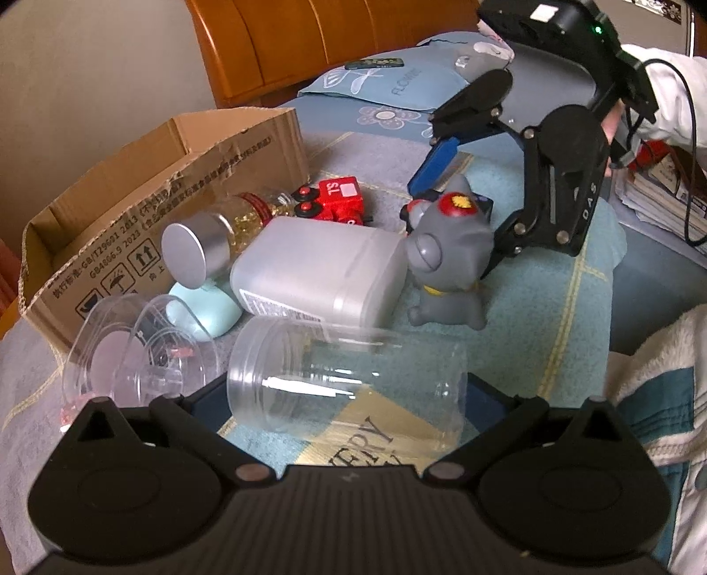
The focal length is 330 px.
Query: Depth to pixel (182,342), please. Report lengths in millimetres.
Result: 180 millimetres
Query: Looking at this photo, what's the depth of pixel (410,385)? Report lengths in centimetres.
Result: 11.1 centimetres
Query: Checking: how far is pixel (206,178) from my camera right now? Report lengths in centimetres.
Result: 19.9 centimetres
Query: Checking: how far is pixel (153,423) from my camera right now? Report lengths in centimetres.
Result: 8.0 centimetres
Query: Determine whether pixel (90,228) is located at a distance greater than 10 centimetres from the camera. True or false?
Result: True
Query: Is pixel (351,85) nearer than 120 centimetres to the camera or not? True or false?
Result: True
